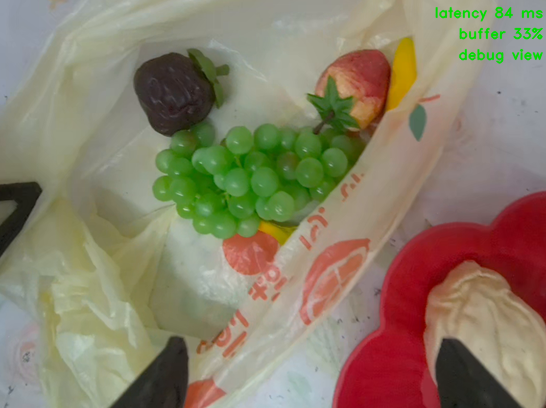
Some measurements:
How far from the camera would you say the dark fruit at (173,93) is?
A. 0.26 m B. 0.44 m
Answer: A.
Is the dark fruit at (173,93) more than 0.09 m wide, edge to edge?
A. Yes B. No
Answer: B.
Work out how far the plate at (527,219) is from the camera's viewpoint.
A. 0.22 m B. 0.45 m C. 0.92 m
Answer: A.
